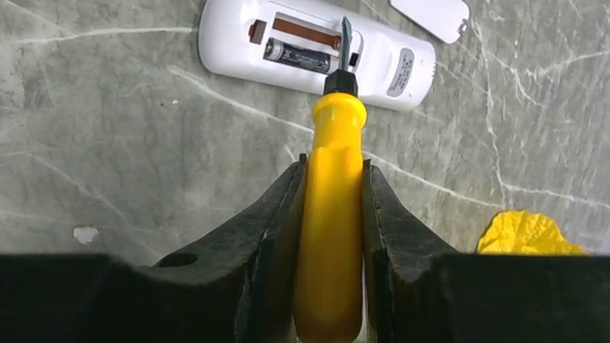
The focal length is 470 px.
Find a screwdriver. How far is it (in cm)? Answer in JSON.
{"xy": [332, 121], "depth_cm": 15.1}
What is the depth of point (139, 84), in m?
0.196
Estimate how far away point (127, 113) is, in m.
0.196
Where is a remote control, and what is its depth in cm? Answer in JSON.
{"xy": [230, 33], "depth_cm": 19.4}
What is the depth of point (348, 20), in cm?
21.3
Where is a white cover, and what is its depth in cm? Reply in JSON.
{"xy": [429, 1], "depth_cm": 27.6}
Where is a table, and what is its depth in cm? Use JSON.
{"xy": [80, 133], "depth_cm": 18.8}
